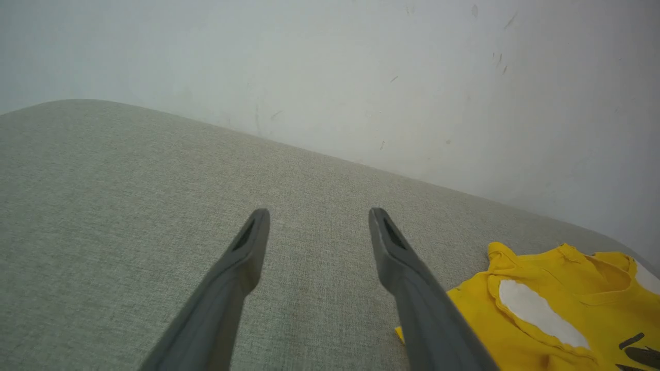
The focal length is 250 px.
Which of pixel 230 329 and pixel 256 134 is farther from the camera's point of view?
pixel 256 134

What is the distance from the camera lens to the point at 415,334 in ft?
0.211

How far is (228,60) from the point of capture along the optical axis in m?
0.469

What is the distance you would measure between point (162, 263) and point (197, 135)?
0.221m

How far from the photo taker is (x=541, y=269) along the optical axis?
25.4 centimetres

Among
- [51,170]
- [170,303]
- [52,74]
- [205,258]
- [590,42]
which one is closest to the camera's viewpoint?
[170,303]

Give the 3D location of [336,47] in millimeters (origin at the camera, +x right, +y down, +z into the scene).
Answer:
(13, -231, 448)

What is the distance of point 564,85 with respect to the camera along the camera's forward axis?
17.87 inches

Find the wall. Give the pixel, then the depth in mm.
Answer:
(361, 78), 473 mm

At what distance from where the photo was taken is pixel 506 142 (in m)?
0.522

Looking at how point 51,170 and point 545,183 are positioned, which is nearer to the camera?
point 51,170

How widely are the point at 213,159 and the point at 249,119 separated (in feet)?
0.846

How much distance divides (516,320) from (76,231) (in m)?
0.329

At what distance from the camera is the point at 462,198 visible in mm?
397

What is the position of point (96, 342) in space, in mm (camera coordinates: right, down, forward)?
(-124, 86, 129)

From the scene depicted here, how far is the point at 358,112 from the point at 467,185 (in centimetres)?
30.4

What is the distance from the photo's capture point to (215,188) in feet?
0.820

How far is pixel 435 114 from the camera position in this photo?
1.641 feet
